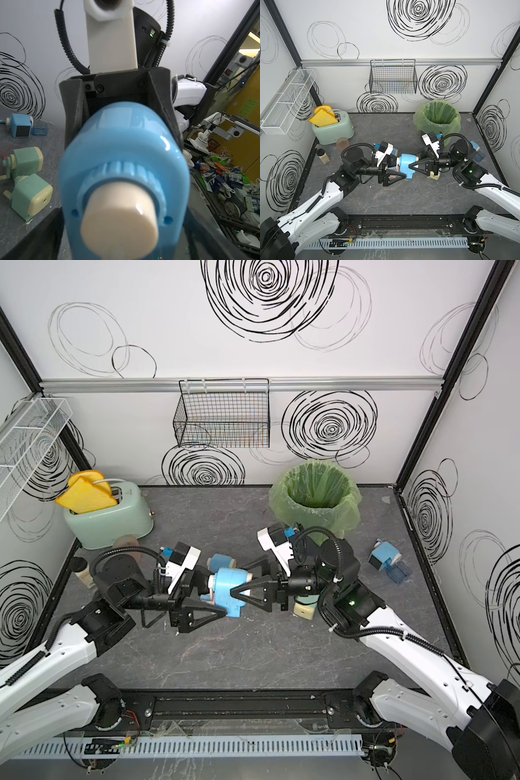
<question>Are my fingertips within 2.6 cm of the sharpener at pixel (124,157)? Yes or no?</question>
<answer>no</answer>
